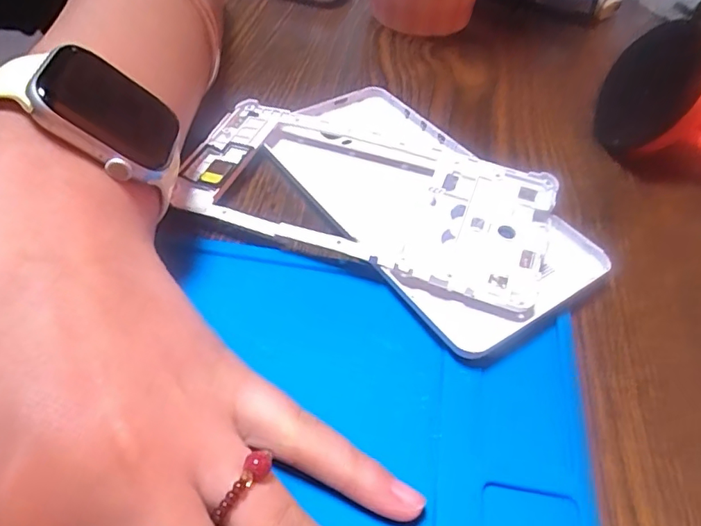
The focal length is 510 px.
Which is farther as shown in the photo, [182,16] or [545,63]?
[545,63]

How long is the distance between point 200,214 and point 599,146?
0.598 ft

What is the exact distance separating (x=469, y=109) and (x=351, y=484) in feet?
0.66

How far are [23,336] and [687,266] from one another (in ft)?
0.71

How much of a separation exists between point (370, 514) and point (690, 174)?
0.20 meters

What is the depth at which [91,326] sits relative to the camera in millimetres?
118

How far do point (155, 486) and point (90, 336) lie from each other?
0.120ft

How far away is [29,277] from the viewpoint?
118 millimetres

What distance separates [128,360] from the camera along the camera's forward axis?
0.12 metres

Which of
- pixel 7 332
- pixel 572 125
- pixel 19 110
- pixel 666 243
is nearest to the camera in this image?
pixel 7 332

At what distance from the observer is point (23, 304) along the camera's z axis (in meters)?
0.11

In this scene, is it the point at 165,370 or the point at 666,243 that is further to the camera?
the point at 666,243

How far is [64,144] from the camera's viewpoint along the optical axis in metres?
0.14

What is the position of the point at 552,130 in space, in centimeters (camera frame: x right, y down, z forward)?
(9.8, -6.4, 24.8)

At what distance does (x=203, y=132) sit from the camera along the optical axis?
0.22 metres

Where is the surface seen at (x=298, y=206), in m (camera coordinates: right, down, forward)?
(-0.021, -0.023, 0.207)

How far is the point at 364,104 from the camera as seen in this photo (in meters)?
0.26

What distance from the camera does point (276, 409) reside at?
13.3 cm

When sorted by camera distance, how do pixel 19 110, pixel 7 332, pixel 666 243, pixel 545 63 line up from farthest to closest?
pixel 545 63 → pixel 666 243 → pixel 19 110 → pixel 7 332

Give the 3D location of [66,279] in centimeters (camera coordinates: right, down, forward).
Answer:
(-6.8, 0.4, 12.2)

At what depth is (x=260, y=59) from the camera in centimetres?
27.8

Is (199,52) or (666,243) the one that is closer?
(666,243)
